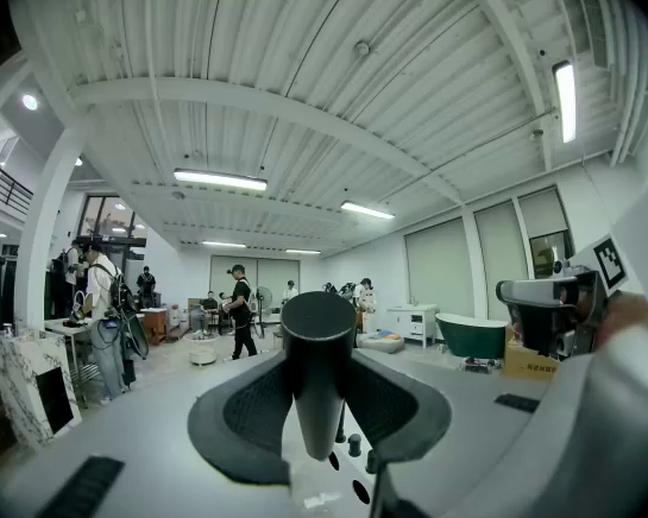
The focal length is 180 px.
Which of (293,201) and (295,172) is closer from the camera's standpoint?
(295,172)

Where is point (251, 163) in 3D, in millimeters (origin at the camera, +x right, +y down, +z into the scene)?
(-957, -1292, 2133)

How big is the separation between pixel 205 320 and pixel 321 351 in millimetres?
5668

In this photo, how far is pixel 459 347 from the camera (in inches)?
93.11

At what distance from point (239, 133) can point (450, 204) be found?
3736mm

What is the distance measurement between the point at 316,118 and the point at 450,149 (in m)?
1.761

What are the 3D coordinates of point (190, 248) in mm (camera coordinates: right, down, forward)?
(-4175, -346, 4818)

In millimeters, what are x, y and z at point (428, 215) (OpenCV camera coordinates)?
(2253, -942, 3526)

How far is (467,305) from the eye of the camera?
2.903 m

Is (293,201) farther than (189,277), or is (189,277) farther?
(189,277)

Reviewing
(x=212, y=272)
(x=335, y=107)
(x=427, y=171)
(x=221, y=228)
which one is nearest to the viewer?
(x=335, y=107)

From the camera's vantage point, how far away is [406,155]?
2045 millimetres

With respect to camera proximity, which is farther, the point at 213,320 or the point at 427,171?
the point at 213,320

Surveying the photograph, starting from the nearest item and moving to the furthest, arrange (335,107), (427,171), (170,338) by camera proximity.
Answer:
(335,107), (427,171), (170,338)

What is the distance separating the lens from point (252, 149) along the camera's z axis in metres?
1.884

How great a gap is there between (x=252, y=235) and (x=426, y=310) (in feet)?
15.275

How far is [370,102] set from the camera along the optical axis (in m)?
1.377

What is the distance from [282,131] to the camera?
66.51 inches

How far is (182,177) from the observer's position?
1701 millimetres

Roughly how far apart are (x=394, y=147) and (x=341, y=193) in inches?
49.51

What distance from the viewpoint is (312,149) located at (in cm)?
200.1

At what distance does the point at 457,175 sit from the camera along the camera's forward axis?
7.868 feet

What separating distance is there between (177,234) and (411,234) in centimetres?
614.4
